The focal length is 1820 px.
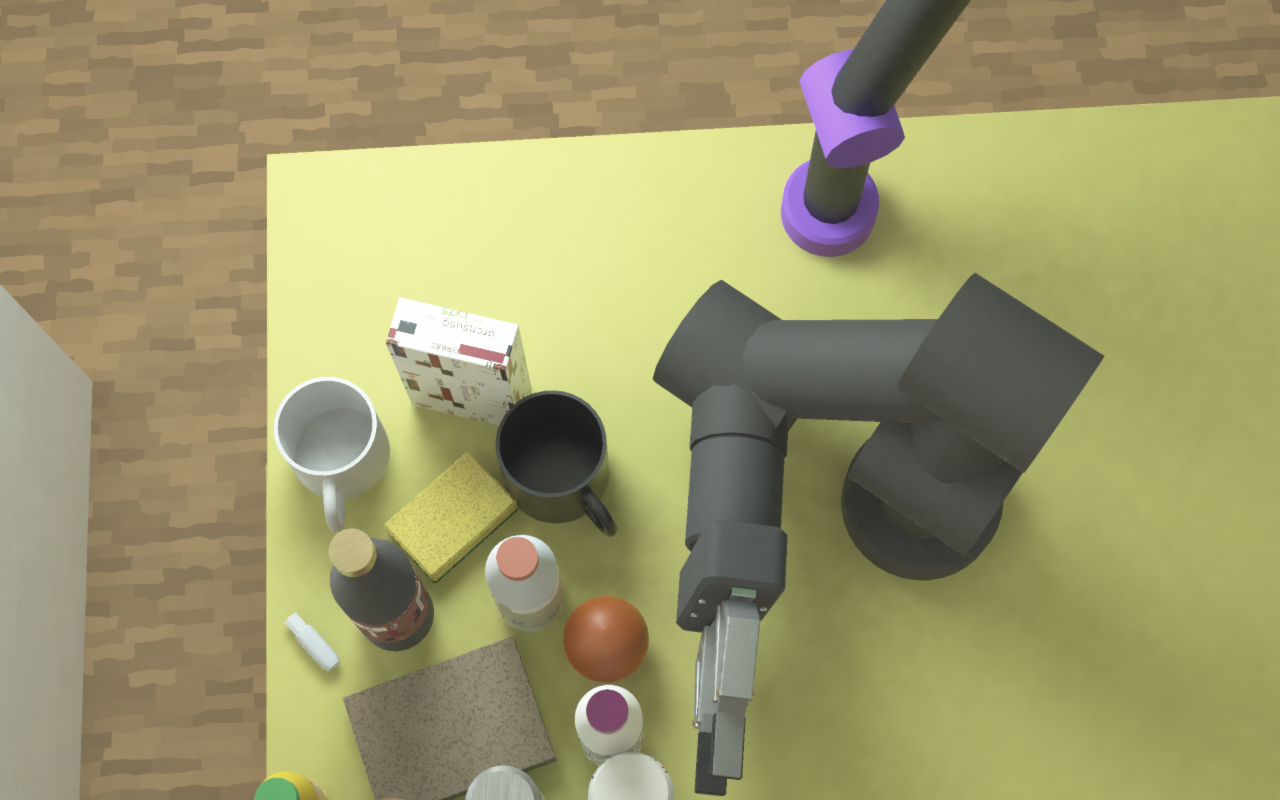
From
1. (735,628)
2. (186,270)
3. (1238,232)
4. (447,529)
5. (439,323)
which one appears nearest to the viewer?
(735,628)

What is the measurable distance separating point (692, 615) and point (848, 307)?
32.9 cm

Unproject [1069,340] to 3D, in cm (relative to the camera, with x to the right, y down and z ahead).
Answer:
(28.8, -4.0, 122.3)

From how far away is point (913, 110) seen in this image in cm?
224.8

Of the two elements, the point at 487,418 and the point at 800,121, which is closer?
the point at 487,418

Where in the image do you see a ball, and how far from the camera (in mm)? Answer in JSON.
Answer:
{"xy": [606, 639], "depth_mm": 1378}

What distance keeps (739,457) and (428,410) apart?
29.7 cm

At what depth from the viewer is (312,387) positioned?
4.718 ft

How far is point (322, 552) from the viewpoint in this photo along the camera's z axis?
146.8 centimetres

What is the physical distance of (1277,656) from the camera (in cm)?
143.7

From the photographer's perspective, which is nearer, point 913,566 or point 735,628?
point 735,628

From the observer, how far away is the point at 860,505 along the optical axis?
1440 millimetres

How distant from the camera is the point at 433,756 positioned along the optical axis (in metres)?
1.40

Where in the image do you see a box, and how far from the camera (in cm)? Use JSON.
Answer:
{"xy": [458, 361], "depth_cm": 135.4}

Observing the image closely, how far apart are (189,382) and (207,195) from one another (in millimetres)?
240

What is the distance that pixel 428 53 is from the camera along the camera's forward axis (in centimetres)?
227.6

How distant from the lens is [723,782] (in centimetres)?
130.6

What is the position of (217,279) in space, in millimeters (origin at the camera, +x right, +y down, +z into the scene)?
(-507, -145, 2188)

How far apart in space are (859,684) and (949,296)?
337 millimetres
